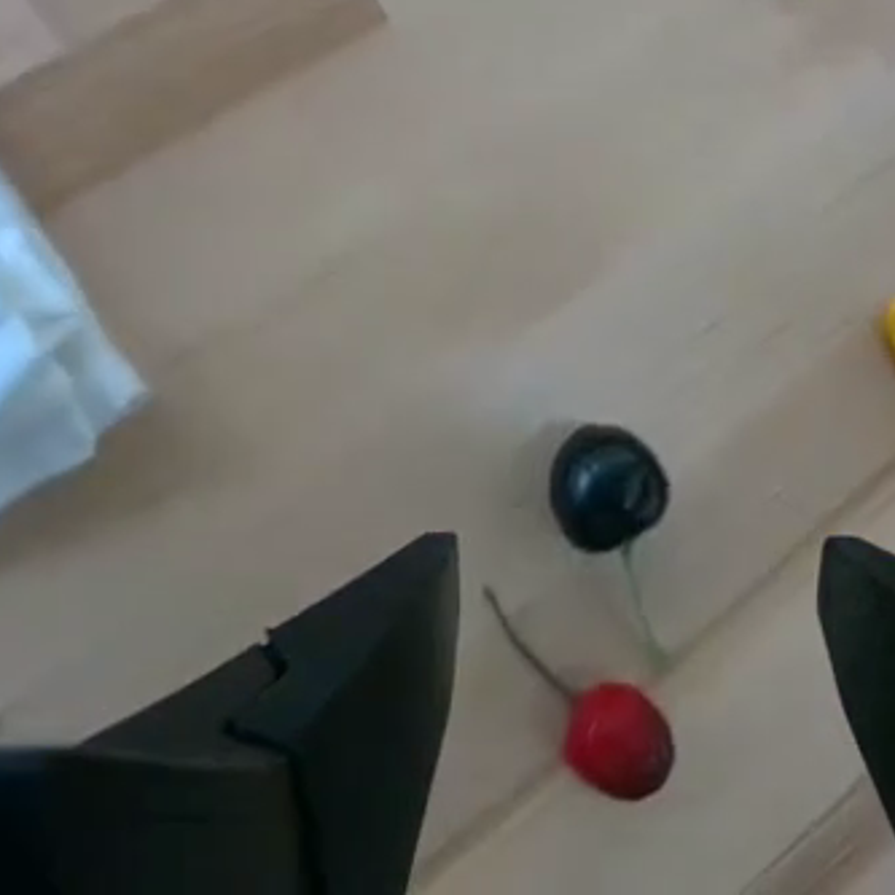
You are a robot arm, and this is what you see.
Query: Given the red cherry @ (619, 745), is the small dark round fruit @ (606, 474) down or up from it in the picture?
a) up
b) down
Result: a)
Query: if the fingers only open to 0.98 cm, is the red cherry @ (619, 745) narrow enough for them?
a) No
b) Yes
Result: a)
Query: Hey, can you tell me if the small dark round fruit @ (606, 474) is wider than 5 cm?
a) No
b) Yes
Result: a)
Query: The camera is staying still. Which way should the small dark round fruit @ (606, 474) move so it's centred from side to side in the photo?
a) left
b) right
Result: a)
